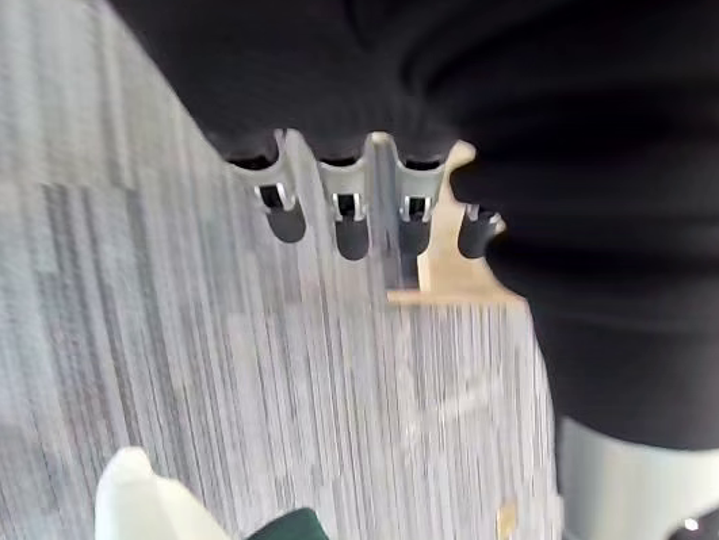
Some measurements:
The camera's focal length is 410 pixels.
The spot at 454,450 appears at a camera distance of 112.1 centimetres.
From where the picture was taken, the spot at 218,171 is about 69.6 centimetres away.
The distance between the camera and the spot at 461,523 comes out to 115.1 centimetres.
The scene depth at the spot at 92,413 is 57.3 centimetres.
